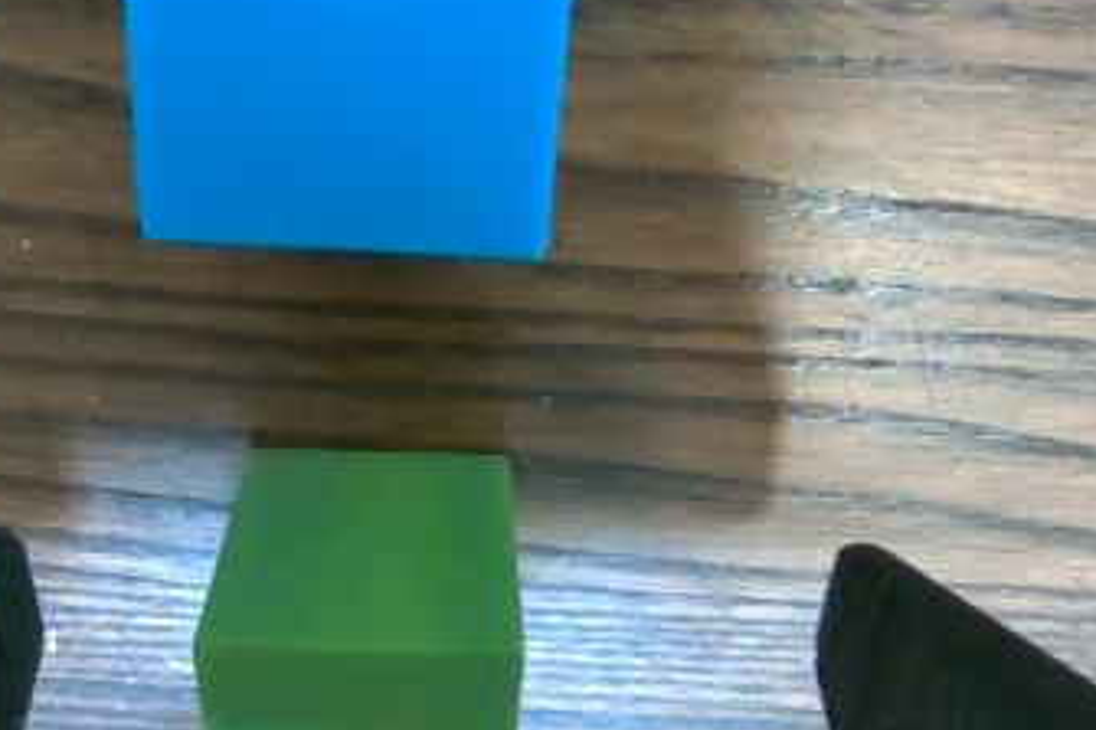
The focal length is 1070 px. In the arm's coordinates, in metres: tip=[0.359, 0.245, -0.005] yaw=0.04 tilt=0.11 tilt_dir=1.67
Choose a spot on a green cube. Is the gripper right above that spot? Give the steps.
Green cube: pixel (358, 639)
Spot straight below the gripper: (423, 592)
Offset right in the picture ≈ -0.005 m
Offset up in the picture ≈ 0.007 m, after correcting for the viewing angle (in raw pixels, the point is below the landing spot)
Picture right, in the arm's axes = (cos(yaw), sin(yaw)) = (cos(0.04), sin(0.04)) = (0.999, 0.040)
Picture up, in the arm's axes = (-sin(yaw), cos(yaw)) = (-0.040, 0.999)
Move = offset right * picture right + offset up * picture up = -0.005 * (0.999, 0.040) + 0.007 * (-0.040, 0.999) = (-0.005, 0.007) m
New position = tip + move = (0.359, 0.245) + (-0.005, 0.007) = (0.354, 0.252) m
Length of the move = sqrt((-0.005)^2 + 0.007^2) = 0.009 m
Lined up (within 0.02 m)? 0.009 < 0.02, so yes
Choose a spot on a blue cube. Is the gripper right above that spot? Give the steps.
Blue cube: pixel (348, 24)
Spot straight below the gripper: (423, 592)
Offset right in the picture ≈ -0.005 m
Offset up in the picture ≈ 0.055 m
Picture right, in the arm's axes = (cos(yaw), sin(yaw)) = (cos(0.04), sin(0.04)) = (0.999, 0.040)
Picture up, in the arm's axes = (-sin(yaw), cos(yaw)) = (-0.040, 0.999)
Move = offset right * picture right + offset up * picture up = -0.005 * (0.999, 0.040) + 0.055 * (-0.040, 0.999) = (-0.007, 0.055) m
New position = tip + move = (0.359, 0.245) + (-0.007, 0.055) = (0.352, 0.300) m
Length of the move = sqrt((-0.007)^2 + 0.055^2) = 0.055 m
Lined up (within 0.02 m)? 0.055 >= 0.02, so no
